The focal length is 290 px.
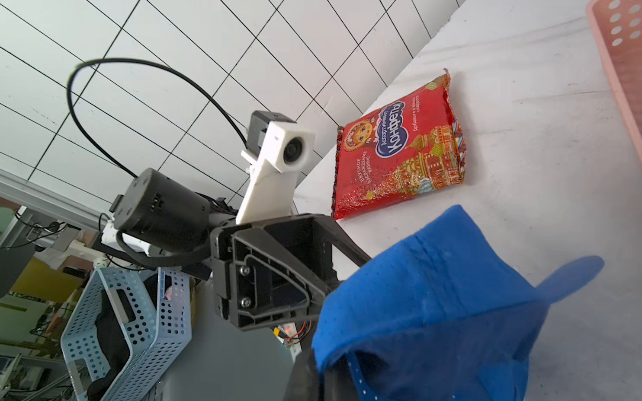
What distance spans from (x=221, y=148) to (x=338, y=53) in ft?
1.025

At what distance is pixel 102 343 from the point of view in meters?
0.691

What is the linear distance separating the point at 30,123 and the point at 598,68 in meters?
0.858

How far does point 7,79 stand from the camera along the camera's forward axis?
45.6 cm

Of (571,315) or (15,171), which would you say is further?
(15,171)

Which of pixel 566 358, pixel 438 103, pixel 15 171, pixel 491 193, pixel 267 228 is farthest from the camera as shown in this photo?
pixel 15 171

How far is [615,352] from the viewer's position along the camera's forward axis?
251 mm

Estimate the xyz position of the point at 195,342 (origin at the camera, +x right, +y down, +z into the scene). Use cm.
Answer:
(-30.2, 31.7, 69.6)

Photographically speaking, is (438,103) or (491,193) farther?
(438,103)

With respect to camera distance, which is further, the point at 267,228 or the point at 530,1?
the point at 530,1

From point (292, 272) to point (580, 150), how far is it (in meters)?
0.366

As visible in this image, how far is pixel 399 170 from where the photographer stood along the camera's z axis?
463mm

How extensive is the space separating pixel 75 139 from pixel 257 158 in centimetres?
52.0

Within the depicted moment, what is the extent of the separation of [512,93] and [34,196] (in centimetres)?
83.8

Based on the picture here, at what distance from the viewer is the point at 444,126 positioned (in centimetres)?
45.0

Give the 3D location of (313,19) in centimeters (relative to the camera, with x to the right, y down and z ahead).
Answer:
(-1.4, -32.8, 56.3)

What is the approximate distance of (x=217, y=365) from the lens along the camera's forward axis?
600 mm

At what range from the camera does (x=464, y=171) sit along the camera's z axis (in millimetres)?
397

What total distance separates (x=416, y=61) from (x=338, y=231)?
532 millimetres

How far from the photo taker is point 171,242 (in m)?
0.240

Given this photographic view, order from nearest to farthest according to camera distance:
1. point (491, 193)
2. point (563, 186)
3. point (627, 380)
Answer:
point (627, 380) < point (563, 186) < point (491, 193)

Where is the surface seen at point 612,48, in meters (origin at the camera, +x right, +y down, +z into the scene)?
(0.344, -0.168, 0.344)

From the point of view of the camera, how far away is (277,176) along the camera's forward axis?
0.215 m
